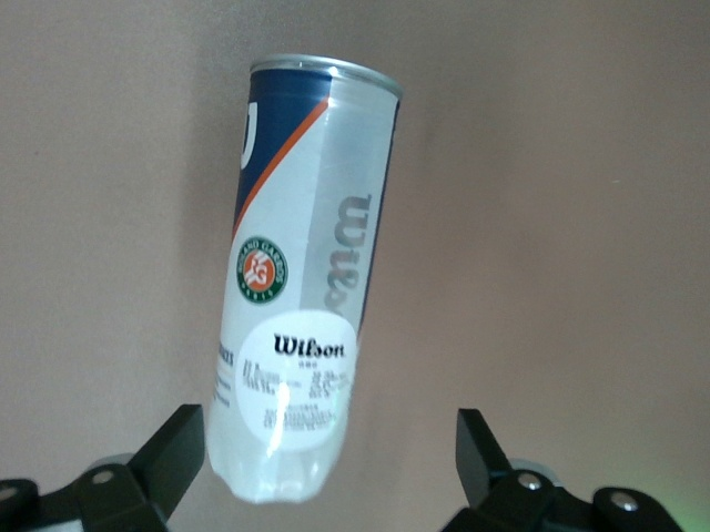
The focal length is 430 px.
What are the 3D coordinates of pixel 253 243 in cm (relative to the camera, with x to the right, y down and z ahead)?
(-4.7, -1.2, 19.2)

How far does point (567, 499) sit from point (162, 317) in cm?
22.2

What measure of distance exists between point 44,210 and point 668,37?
16.14 inches

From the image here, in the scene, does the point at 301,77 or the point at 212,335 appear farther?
the point at 212,335

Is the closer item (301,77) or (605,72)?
(301,77)

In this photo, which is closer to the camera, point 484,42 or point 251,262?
point 251,262

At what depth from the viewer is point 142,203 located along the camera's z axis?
0.236 metres

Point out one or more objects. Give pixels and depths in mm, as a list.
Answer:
- can (296,321): 192 mm

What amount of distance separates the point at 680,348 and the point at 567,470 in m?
0.139

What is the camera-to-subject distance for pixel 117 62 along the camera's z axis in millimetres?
221

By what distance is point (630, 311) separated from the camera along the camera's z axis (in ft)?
1.101

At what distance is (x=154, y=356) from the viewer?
253 mm

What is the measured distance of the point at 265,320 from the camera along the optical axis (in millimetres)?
193

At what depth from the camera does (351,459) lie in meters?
0.299

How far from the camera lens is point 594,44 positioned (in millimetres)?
285

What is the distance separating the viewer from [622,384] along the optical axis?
348 millimetres

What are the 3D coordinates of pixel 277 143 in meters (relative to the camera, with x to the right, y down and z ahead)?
(-0.034, -0.054, 0.183)

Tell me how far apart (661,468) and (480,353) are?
0.226 metres
